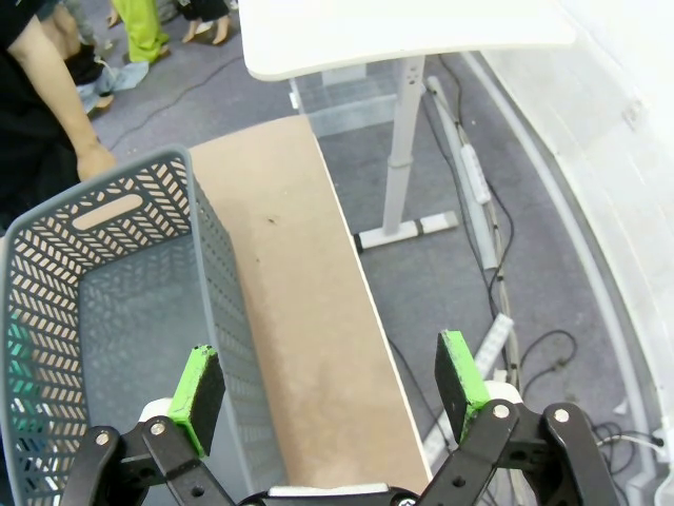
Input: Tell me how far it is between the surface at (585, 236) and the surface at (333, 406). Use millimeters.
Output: Roughly 1385 mm
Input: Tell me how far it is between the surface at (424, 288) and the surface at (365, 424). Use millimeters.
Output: Roughly 1012 mm
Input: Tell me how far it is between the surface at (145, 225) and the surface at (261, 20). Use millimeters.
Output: Roughly 440 mm
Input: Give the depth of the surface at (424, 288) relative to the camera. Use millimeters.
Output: Roughly 1286 mm
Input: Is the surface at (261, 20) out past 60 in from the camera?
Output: No
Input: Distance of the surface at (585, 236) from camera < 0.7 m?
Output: No
